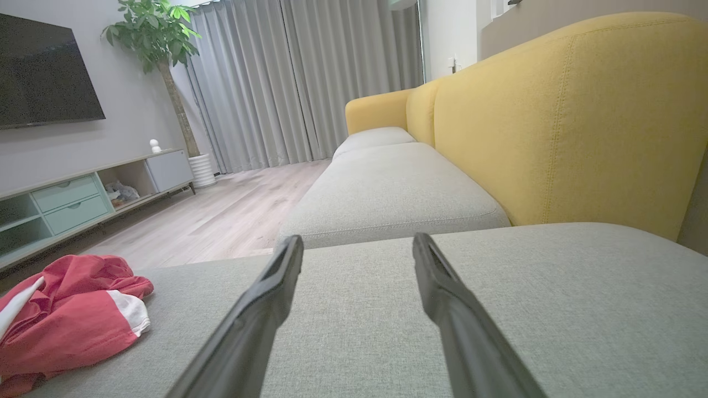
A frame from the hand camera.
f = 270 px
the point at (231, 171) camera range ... 3.83 metres
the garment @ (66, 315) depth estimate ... 0.27 metres
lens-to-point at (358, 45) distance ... 3.15 metres
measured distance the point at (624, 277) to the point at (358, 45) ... 3.58 metres
